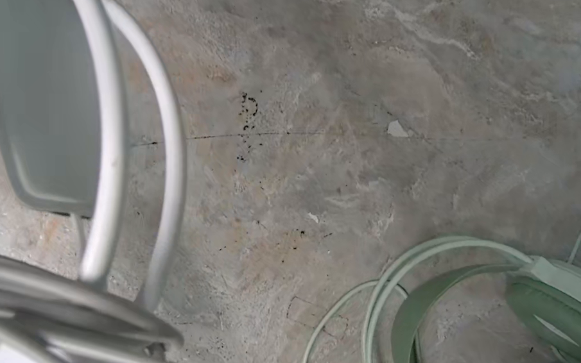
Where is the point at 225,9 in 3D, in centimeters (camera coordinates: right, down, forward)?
(-5.6, -14.1, 40.6)

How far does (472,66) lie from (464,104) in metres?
0.038

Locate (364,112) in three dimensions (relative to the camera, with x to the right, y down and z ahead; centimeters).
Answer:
(7.2, -5.9, 41.3)

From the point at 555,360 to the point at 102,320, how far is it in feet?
1.493

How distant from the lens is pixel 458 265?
1.326 ft

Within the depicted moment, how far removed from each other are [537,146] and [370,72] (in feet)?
0.616

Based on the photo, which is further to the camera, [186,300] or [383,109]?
[383,109]

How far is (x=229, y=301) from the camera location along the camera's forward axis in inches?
14.39

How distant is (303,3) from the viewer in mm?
419

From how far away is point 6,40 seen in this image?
0.391 ft

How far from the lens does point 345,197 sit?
396 millimetres

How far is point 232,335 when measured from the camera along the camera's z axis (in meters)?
0.362

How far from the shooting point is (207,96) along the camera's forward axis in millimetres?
391

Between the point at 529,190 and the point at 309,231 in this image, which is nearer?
the point at 309,231

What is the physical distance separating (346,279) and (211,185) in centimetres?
14.3

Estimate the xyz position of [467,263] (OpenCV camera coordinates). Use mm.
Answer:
(172, 75, 406)

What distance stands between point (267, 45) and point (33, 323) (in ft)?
1.146

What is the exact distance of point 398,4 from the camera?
0.435 meters

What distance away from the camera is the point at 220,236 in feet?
1.225

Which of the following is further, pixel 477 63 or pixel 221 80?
pixel 477 63

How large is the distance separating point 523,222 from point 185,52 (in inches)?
13.97
